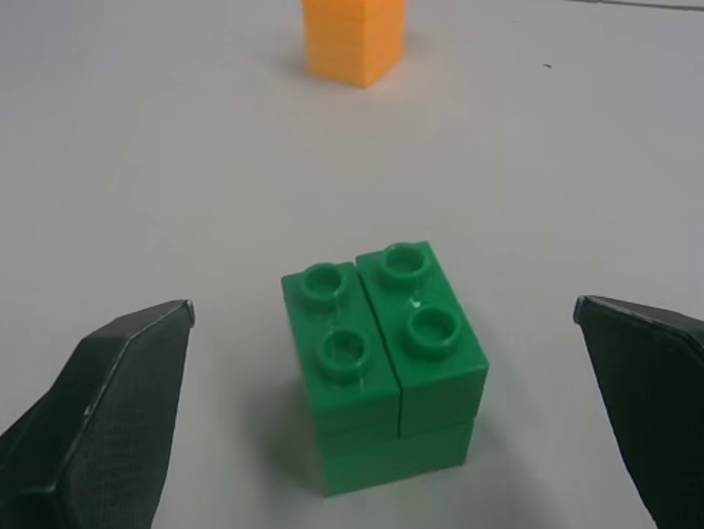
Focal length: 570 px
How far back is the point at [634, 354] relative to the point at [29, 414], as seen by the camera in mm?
21 millimetres
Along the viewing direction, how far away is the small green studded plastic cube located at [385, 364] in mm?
96 millimetres
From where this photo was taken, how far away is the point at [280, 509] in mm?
111 millimetres
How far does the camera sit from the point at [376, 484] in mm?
113 millimetres
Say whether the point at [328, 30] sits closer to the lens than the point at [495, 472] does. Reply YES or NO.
NO
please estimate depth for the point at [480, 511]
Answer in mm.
109 millimetres
